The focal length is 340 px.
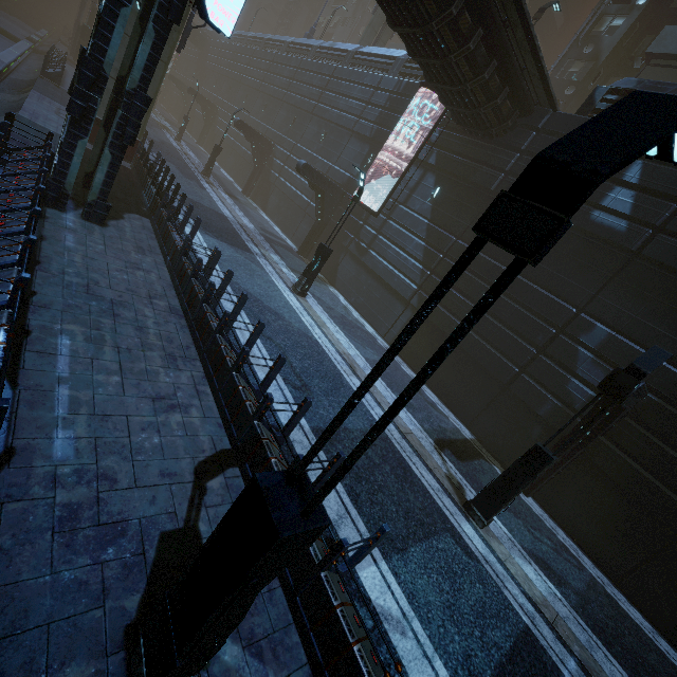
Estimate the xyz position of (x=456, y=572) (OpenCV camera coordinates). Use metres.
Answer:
(2.28, 4.54, 6.55)

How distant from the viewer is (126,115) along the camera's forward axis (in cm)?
848

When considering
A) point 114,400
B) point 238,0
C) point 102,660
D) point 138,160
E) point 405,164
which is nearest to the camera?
point 102,660

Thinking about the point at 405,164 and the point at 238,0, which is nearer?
the point at 238,0

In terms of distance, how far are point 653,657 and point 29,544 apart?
12902mm

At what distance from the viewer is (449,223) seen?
1620cm

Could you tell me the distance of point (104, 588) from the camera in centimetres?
341

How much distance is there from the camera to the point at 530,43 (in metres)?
11.7

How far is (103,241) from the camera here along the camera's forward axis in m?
9.02

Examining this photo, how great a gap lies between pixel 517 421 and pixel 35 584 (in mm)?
13421

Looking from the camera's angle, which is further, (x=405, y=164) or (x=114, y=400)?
(x=405, y=164)

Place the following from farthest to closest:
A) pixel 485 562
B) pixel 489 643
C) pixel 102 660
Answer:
pixel 485 562, pixel 489 643, pixel 102 660

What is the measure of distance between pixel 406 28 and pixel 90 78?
9.95 m

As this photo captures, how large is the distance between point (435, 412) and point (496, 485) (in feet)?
16.6

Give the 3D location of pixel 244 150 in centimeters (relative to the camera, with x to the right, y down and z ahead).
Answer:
(-914, -1834, 3306)

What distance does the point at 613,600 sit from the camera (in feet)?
30.3

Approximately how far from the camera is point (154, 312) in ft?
25.5

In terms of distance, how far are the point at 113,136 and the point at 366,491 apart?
1050cm

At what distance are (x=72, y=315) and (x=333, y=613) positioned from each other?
642 centimetres

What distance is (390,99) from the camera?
66.6ft

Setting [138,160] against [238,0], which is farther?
[138,160]

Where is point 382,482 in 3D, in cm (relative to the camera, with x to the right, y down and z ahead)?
(98, 321, 752)

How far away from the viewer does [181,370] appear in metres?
6.69
